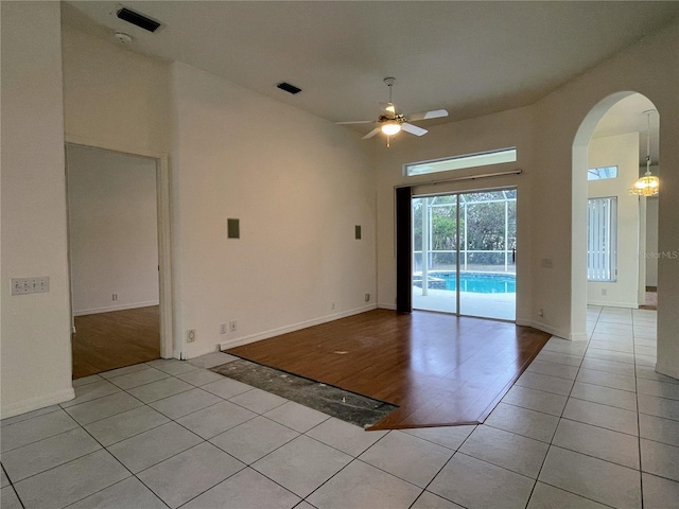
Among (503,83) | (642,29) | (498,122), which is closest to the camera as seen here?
(642,29)

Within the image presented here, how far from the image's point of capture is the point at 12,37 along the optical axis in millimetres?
2689

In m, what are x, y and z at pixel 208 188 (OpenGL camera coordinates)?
(-1.58, 0.80, -4.18)

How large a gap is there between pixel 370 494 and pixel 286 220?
392 cm

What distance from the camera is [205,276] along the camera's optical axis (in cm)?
416

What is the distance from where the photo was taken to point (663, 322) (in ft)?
11.1

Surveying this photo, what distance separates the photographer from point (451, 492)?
5.98ft

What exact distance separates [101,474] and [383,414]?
6.03 ft

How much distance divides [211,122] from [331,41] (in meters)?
1.72

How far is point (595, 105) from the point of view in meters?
4.12

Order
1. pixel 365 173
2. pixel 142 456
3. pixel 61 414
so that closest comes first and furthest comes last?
pixel 142 456 → pixel 61 414 → pixel 365 173

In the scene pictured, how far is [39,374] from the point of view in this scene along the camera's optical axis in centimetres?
283

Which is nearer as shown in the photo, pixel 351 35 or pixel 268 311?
pixel 351 35

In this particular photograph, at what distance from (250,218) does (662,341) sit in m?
4.74

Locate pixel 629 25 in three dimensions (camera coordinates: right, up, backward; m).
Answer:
(2.75, 2.17, -3.29)

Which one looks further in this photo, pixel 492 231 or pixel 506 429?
pixel 492 231

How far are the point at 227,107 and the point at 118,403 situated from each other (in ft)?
11.4

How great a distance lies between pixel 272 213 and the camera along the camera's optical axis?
4953 millimetres

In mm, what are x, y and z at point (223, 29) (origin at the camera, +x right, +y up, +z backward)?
(-1099, 2133, -3285)

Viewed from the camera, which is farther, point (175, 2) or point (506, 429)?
point (175, 2)

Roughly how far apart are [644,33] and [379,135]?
3841mm

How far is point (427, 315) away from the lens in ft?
20.6

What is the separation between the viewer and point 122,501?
178 cm
